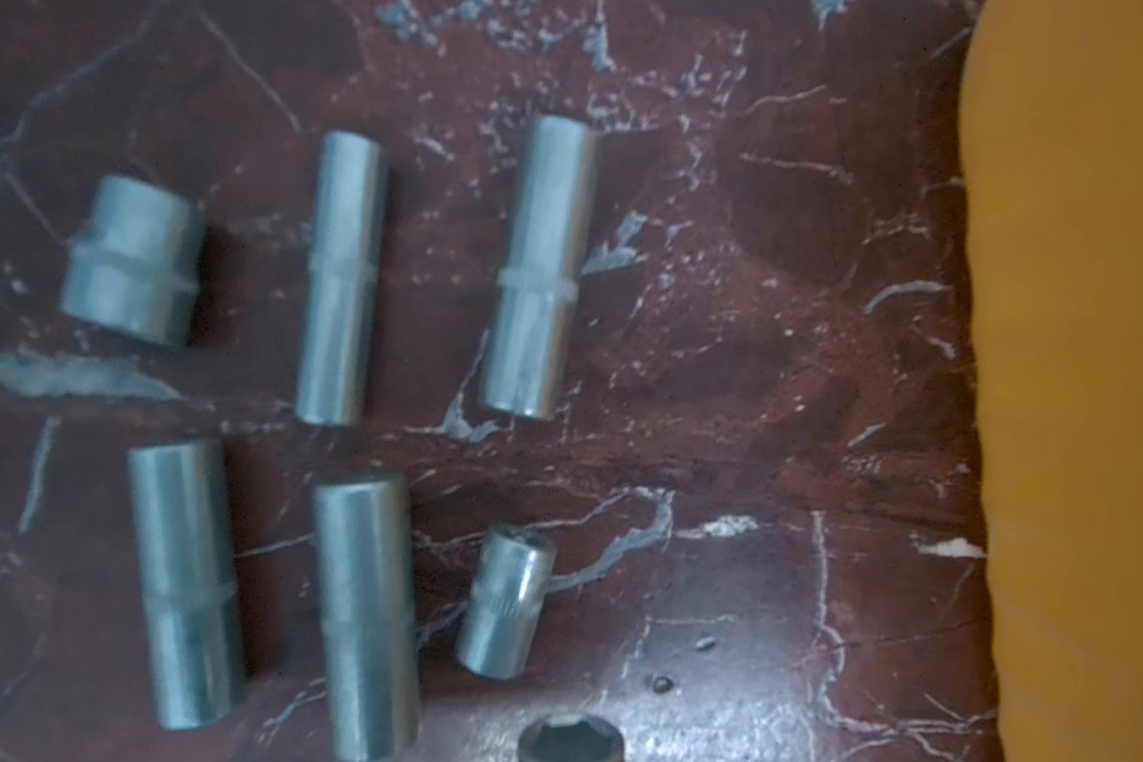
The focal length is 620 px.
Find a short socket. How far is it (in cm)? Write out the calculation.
Position in the image: (131, 256)
Edges: (117, 330), (158, 188)
Size in pixels = √((158 - 117)² + (330 - 188)²) = 148 px
True size ≈ 2.3 cm
Depth = focal length × true size / size in pixels = 620 × 2.3 / 148 = 9.6 cm
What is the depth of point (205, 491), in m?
0.110
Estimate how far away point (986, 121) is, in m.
0.105
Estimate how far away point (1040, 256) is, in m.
0.096
